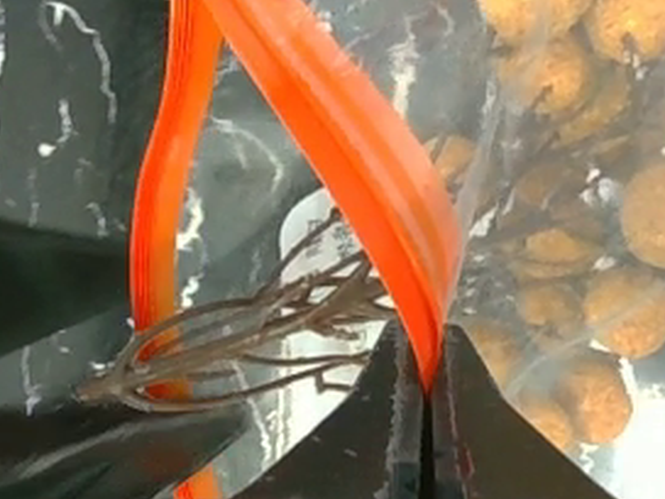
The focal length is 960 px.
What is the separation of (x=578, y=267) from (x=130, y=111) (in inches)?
7.78

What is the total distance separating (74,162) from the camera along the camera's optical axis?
0.42 m

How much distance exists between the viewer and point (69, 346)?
1.418ft

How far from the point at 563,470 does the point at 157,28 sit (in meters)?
0.34

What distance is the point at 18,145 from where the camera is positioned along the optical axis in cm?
42.9

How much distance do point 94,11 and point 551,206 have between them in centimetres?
21.1

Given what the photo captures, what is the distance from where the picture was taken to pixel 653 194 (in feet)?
1.05

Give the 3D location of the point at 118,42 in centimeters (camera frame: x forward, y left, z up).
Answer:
(40.7, 8.8, 8.6)

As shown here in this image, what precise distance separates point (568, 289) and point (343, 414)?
0.785ft

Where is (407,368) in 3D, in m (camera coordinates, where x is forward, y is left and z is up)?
(0.122, -0.010, -0.015)

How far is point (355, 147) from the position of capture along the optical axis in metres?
0.13

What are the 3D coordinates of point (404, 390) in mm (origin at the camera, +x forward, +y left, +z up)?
(113, -9, -16)

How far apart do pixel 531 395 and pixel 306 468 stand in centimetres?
25.9

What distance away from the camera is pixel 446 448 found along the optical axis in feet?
0.31

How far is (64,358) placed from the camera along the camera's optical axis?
17.06 inches

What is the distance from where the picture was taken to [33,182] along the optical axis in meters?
0.43

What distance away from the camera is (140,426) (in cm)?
21.9

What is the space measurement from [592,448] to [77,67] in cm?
26.1
